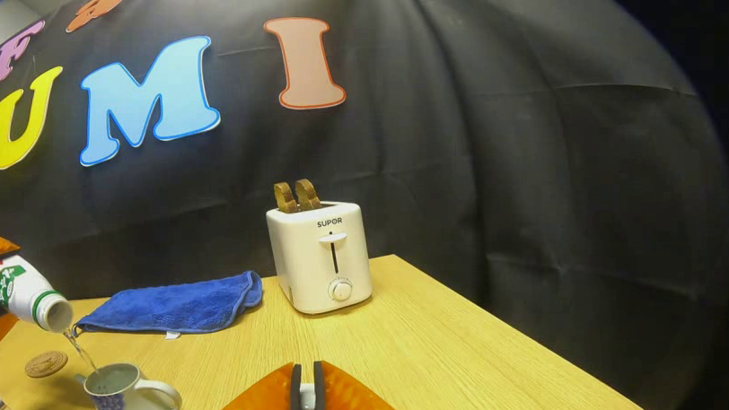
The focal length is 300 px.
Input: Give me the difference in range between pixel 381,90 and pixel 501,205, the first being farther. Answer in a sentence.
Output: Seen from the camera, pixel 381,90 lies further off than pixel 501,205 by about 16 cm.
Input: So how far away from us is pixel 455,219 in this picture? Answer in a sentence.
Output: The z-distance from the camera to pixel 455,219 is 62 cm.
Input: Figure out the depth difference between pixel 234,39 and the closer pixel 478,332
Answer in a sentence.
Output: Pixel 234,39 is farther from the camera than pixel 478,332 by 28 cm.
Input: What distance separates pixel 331,172 from the camera? Answer in a sentence.
Output: Relative to the camera, pixel 331,172 sits at a depth of 67 cm.
Input: Give me the depth of pixel 367,239. Answer in a sentence.
Output: Pixel 367,239 sits 71 cm from the camera.
Input: Calculate the distance from pixel 455,219 to pixel 367,239. Answer in a sentence.
Output: The vector from pixel 455,219 to pixel 367,239 has a length of 22 cm.
